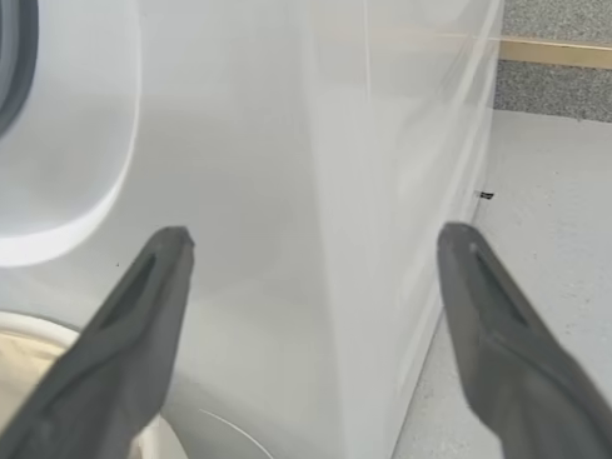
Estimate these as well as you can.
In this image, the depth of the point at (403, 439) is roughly 55cm.
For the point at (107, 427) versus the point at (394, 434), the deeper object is the point at (394, 434).
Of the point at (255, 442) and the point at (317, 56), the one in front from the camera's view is the point at (317, 56).
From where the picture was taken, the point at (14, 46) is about 28cm away.
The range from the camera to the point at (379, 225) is 33cm.
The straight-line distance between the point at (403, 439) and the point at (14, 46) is 44cm.
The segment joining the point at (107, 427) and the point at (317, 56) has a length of 15cm.
